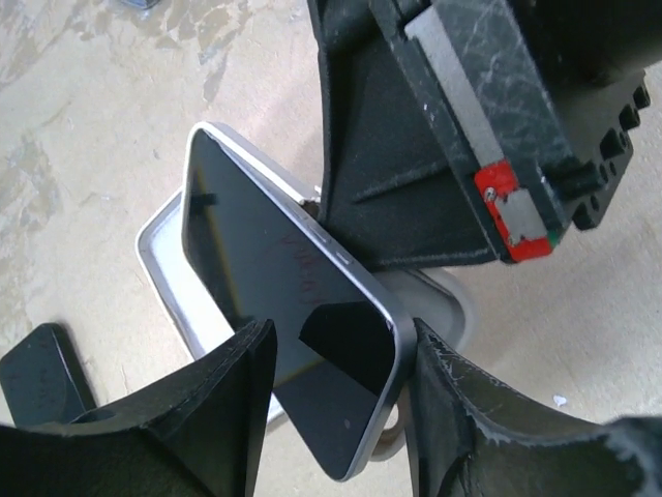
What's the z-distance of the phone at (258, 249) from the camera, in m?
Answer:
~0.170 m
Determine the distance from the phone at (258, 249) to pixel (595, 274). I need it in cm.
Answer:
~15.2 cm
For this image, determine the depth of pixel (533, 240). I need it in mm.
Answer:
~78 mm
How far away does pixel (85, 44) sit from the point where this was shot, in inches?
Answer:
~13.9 in
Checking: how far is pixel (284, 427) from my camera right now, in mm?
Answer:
~257 mm
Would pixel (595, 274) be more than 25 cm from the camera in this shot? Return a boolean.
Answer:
false
